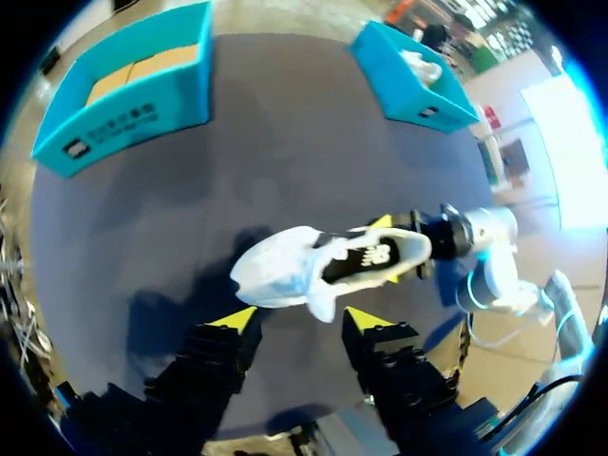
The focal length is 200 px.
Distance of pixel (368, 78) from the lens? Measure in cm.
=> The camera is 40.8 cm from pixel (368, 78).
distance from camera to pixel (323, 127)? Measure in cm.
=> About 35.4 cm.
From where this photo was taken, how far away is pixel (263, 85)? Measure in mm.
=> It's 324 mm away.
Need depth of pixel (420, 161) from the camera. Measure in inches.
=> Maybe 17.1 in.
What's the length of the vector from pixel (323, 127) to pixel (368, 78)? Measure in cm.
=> Somewhere around 26.2 cm.
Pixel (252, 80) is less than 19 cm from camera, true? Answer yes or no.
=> No.
